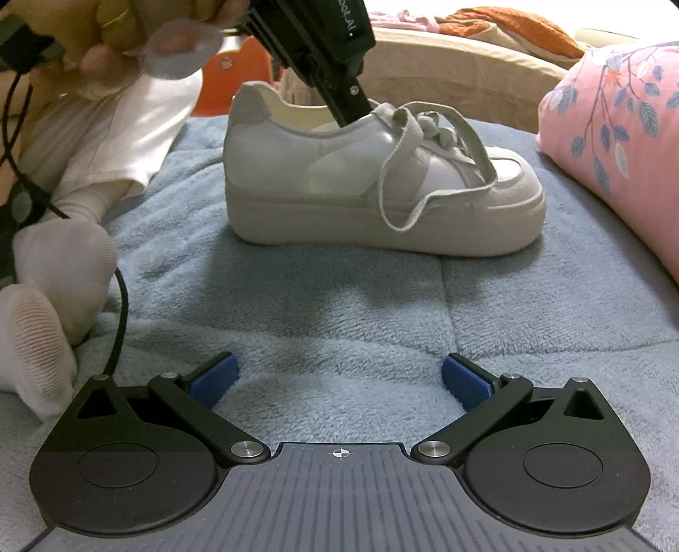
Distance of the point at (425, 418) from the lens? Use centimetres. Looks like 12.2 cm.
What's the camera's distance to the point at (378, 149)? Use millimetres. Around 166 mm.
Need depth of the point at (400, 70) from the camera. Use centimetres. Its depth is about 67.4 cm.
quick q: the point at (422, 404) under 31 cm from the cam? Yes
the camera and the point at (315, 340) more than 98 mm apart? Yes
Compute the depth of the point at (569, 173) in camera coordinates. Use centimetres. Roughly 31.9 cm.
